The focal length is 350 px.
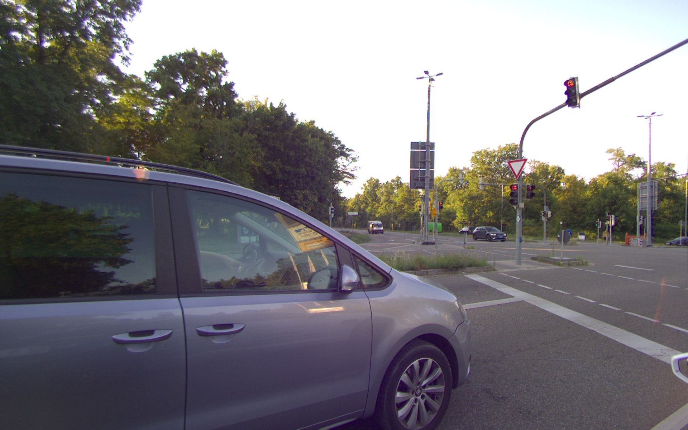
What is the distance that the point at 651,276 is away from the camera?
10452mm

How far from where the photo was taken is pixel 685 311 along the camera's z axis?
20.2 ft

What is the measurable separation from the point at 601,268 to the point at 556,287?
541 centimetres

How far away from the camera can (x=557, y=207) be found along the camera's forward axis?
6762 cm

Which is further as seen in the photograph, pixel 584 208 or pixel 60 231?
pixel 584 208

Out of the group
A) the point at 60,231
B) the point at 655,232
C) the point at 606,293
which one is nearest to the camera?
the point at 60,231

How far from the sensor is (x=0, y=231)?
1.37 metres

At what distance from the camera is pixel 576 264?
1327cm

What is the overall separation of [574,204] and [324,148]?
4488 cm

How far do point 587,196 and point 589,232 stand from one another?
6.07 metres

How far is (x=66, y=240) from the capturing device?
146cm

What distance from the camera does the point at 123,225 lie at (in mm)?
1576

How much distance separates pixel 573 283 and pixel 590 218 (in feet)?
198

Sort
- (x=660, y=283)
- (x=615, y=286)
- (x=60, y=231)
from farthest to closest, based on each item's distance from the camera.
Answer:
(x=660, y=283), (x=615, y=286), (x=60, y=231)

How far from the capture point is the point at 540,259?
14893 mm

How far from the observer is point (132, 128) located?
43858 millimetres

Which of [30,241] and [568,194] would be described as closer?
[30,241]

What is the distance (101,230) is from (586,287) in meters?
9.61

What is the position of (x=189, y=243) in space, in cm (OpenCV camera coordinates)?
(-79, 13, 178)

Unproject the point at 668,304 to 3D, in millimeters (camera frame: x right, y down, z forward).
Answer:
(6101, 1573, 6689)

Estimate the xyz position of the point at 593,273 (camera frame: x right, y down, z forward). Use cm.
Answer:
(741, 162, 1060)

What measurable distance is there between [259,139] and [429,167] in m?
16.7

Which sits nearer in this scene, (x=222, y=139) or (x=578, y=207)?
(x=222, y=139)
